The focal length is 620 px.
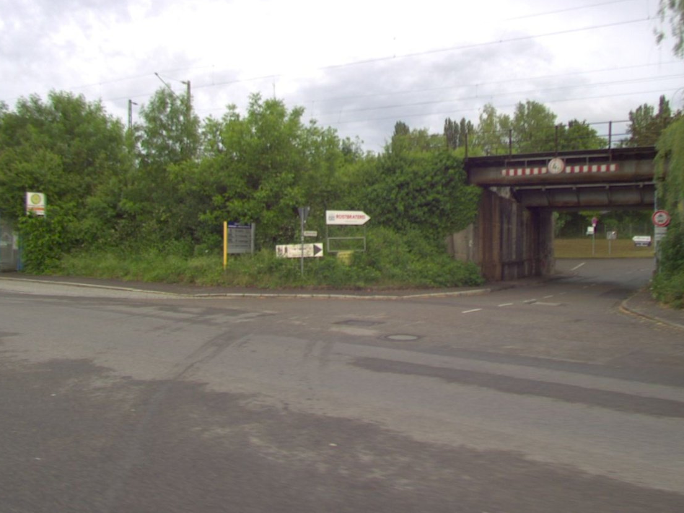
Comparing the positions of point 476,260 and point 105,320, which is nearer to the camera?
point 105,320

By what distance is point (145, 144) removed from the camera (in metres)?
24.1

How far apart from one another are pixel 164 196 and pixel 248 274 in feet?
19.8

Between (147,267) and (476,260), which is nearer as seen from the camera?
(147,267)

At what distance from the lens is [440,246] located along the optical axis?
26852 mm

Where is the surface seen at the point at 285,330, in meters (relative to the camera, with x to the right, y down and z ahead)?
(-0.92, 1.17, 10.10)

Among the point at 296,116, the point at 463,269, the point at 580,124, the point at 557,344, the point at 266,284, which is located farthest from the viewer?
the point at 580,124

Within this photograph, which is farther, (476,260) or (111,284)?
(476,260)

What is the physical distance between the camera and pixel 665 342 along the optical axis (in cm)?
888

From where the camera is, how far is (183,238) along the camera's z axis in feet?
80.7

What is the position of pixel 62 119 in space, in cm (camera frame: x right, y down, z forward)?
(-1484, -706, 3280)

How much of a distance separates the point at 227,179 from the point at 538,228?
75.0 ft

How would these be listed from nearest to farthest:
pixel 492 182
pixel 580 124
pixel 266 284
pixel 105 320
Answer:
pixel 105 320
pixel 266 284
pixel 492 182
pixel 580 124

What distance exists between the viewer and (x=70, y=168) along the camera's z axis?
94.1 ft

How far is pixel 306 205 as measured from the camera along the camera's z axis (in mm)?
23784

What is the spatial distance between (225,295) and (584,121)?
197ft

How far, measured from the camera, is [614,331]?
412 inches

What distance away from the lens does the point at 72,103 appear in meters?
30.6

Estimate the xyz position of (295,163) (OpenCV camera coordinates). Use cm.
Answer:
(-166, -323, 2213)

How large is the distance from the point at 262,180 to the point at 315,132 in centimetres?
319

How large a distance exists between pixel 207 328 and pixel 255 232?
12.0 meters

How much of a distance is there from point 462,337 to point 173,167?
1816cm

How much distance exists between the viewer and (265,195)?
70.2ft
